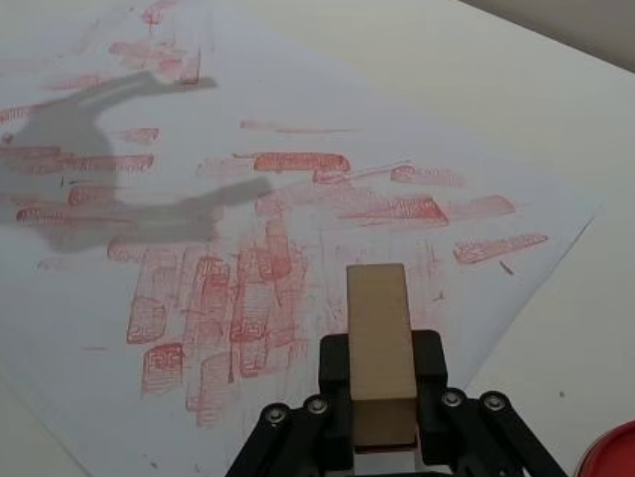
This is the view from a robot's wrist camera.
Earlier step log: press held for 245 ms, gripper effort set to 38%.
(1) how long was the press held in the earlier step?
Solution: The press was held for 245 ms.
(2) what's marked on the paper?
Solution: smeared, blocky ink prints
(3) Checking: how far is the spot at (361, 221) from my camera right now? Roughly is fine.
Solution: approx. 25 centimeters
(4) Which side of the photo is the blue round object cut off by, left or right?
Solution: It's cut off by the right side, but the round object is red, not blue.
(5) How much is the distance from the spot at (133, 79) to the spot at (380, 338)? Roughly is fine.
Solution: approx. 22 centimeters
(6) Now determine: the spot at (380, 338) or the spot at (133, 79), which is farther from the camera?
Solution: the spot at (133, 79)
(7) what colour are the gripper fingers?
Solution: The gripper fingers are black.
